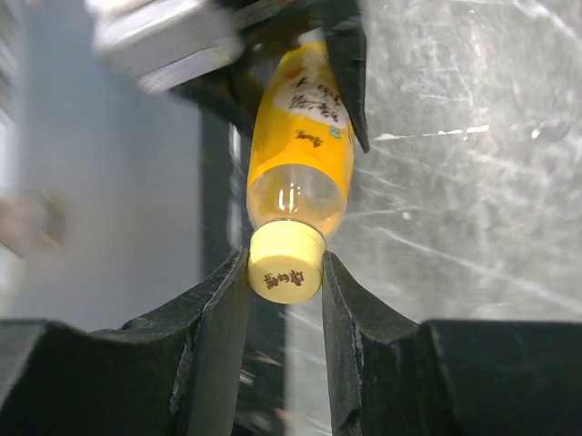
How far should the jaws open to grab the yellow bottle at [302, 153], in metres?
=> Roughly 0.049 metres
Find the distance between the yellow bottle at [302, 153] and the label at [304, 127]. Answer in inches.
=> Roughly 0.7 inches
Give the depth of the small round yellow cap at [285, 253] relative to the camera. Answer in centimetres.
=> Roughly 13.0 centimetres
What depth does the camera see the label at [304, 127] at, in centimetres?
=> Roughly 17.5 centimetres
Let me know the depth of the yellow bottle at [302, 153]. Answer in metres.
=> Roughly 0.163 metres
